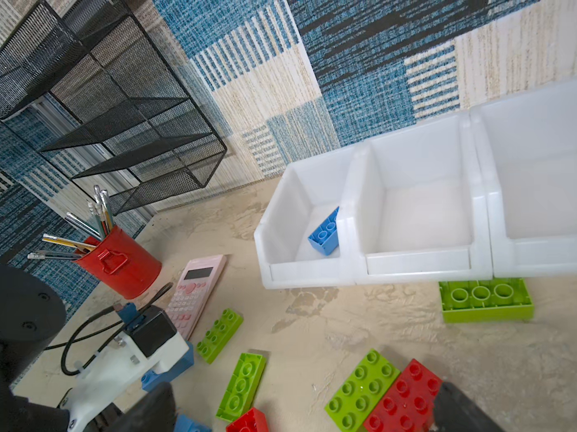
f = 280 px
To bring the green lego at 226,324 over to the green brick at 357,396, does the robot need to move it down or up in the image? Down.
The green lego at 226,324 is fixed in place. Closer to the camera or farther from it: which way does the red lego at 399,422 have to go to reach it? Farther.
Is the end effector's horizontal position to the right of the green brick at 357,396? No.
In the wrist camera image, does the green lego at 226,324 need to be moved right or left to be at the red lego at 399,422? Right.
